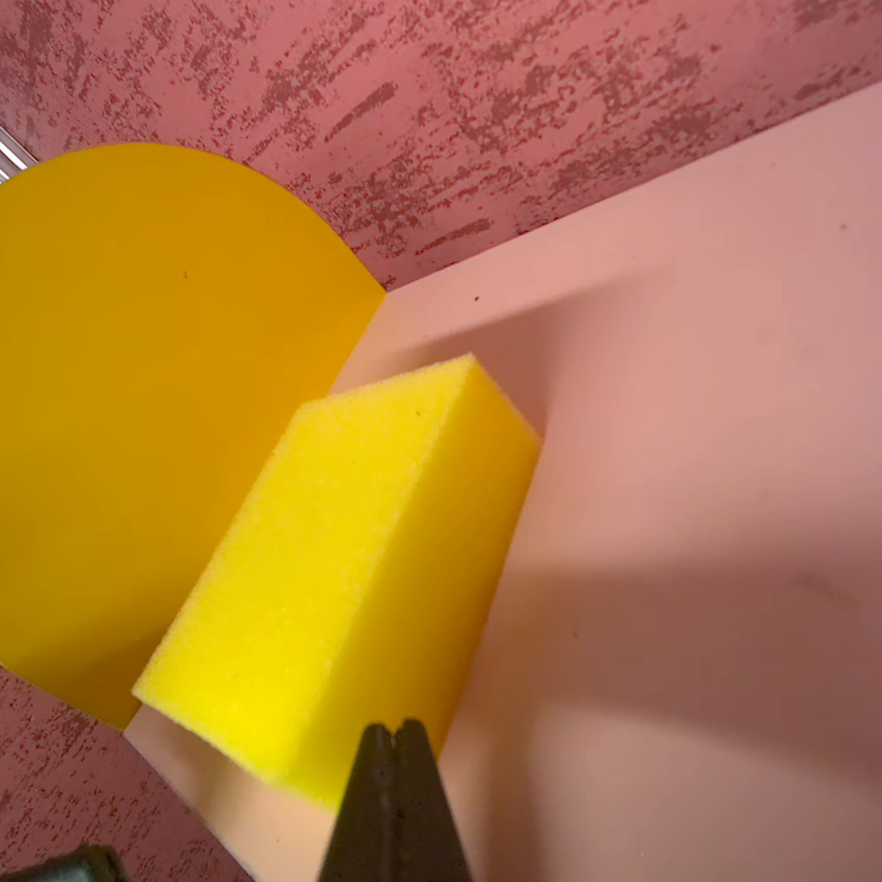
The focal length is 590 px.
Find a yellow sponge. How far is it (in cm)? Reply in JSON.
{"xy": [327, 624], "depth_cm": 10.5}
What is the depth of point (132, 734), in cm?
19.1
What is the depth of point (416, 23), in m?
0.273
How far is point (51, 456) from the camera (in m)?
0.189
